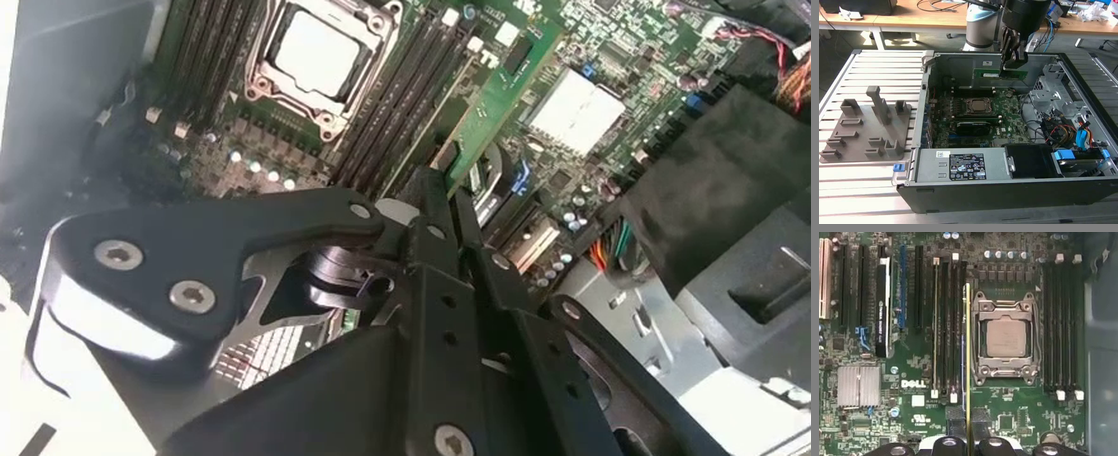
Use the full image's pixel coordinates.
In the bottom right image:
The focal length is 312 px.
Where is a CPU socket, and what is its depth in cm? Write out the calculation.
Pixel: (1004, 339)
Edges: (1005, 301), (1005, 377)
Size in pixels = 377 - 301 = 76 px
Actual size ≈ 8.3 cm
Depth = focal length × actual size / size in pixels = 312 × 8.3 / 76 = 34.1 cm
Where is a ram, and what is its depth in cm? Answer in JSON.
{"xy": [955, 333], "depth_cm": 34.1}
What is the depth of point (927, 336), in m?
0.342
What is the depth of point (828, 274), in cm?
32.9
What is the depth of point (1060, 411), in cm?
34.3
